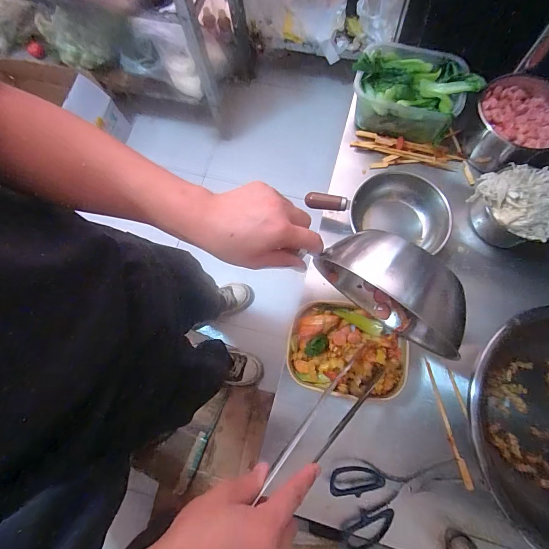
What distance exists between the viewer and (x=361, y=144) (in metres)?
0.605

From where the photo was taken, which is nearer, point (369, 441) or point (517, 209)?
point (517, 209)

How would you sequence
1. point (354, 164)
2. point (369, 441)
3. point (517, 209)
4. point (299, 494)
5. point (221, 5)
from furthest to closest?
point (221, 5) → point (354, 164) → point (369, 441) → point (517, 209) → point (299, 494)

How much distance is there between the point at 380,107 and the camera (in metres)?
0.531

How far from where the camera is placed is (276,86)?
1610mm

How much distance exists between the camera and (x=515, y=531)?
0.447 meters

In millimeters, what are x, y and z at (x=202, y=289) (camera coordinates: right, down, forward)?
(-140, 24, 674)

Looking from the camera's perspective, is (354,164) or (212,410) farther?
(212,410)

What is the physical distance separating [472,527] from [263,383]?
0.905 m

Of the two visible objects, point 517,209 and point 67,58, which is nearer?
point 517,209

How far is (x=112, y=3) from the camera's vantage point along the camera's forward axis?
0.957 m

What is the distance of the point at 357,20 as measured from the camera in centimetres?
125.8

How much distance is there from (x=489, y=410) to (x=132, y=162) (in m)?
0.572

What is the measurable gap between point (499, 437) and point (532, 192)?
36.3 centimetres

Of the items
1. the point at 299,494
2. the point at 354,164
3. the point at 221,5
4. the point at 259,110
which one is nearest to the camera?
the point at 299,494

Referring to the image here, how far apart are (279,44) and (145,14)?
25.47 inches

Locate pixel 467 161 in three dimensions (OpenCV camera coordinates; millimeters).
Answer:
(370, -218, 583)

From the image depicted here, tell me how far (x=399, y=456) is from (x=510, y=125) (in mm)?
570

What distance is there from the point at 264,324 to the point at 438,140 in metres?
0.938

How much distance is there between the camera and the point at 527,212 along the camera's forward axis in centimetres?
46.2

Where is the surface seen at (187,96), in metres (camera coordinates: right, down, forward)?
(-0.355, -0.740, 1.306)

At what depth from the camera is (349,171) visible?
74.8 centimetres

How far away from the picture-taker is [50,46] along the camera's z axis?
136.4 centimetres
